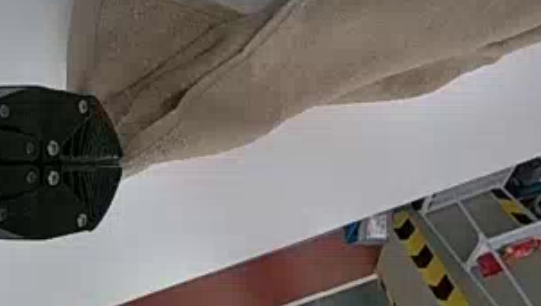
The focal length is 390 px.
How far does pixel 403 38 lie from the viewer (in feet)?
1.089

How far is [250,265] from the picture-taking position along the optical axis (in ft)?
7.624

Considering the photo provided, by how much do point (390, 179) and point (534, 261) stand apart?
6.919 feet

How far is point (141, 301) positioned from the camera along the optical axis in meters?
2.233

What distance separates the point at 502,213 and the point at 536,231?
0.382 meters

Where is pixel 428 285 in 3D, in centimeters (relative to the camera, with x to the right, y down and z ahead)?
(85.6, 71.8, 213.7)

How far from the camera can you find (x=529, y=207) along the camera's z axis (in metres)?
2.395

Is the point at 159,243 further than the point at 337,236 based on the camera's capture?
No

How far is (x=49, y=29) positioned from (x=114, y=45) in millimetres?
42

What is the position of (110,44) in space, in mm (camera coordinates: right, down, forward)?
(-112, -76, 270)

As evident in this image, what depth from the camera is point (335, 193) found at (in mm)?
509

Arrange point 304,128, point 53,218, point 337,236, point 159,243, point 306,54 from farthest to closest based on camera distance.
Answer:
1. point 337,236
2. point 159,243
3. point 304,128
4. point 306,54
5. point 53,218

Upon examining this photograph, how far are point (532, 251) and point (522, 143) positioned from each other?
69.14 inches

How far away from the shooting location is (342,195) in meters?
0.519

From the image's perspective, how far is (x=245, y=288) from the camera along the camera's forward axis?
8.301 ft

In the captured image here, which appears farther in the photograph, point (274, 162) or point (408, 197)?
point (408, 197)

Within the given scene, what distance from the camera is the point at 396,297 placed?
2.697 metres

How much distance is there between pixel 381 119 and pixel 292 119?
0.111m

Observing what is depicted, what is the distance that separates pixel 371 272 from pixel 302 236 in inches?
105.04

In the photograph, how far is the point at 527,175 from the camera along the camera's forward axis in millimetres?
2473

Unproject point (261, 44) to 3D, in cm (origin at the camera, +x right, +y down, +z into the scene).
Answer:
(-0.7, -8.2, 29.7)

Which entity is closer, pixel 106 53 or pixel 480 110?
pixel 106 53

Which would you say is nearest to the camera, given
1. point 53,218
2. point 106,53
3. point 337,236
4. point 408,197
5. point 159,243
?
point 53,218
